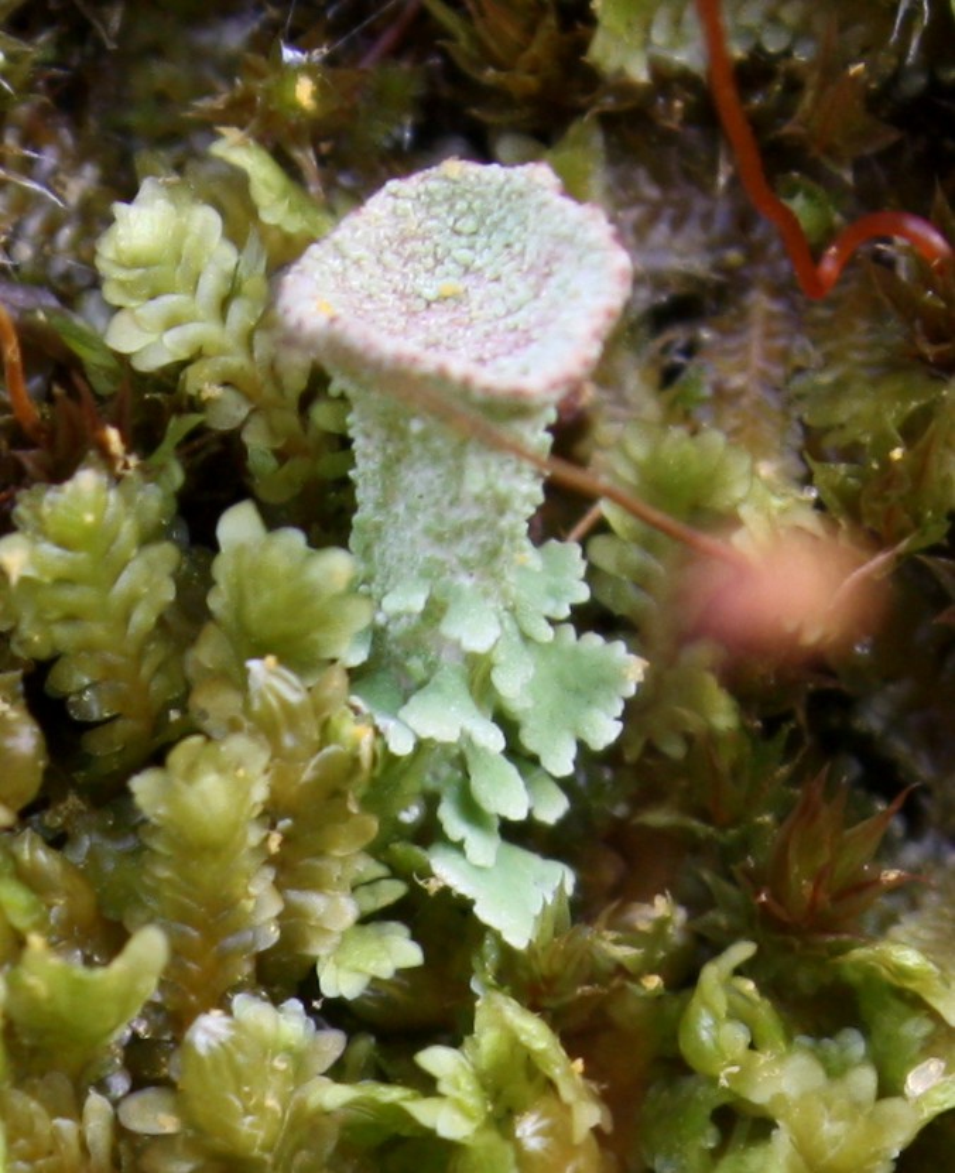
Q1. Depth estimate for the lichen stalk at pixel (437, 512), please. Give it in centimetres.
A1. around 3.4cm

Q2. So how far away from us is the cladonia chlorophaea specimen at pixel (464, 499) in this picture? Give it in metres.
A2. around 0.033m

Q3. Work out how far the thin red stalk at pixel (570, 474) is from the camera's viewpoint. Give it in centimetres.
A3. around 3.3cm

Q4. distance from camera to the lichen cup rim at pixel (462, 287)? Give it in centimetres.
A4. around 3.3cm

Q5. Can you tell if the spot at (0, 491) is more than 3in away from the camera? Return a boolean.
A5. false

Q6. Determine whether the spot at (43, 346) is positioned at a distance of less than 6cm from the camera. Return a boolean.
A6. true

